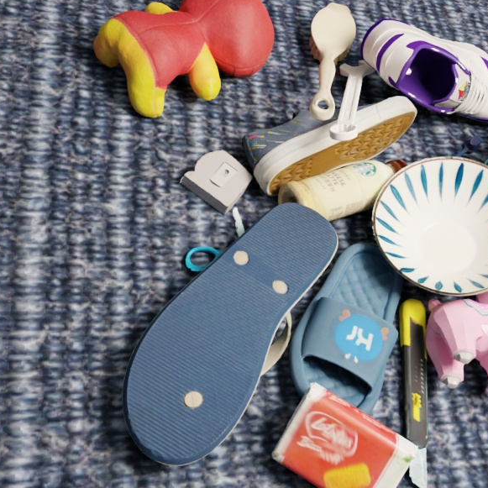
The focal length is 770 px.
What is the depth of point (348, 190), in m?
0.858
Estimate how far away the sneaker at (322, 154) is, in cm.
91.3
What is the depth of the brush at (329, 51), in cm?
93.5
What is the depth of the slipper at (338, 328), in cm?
79.3
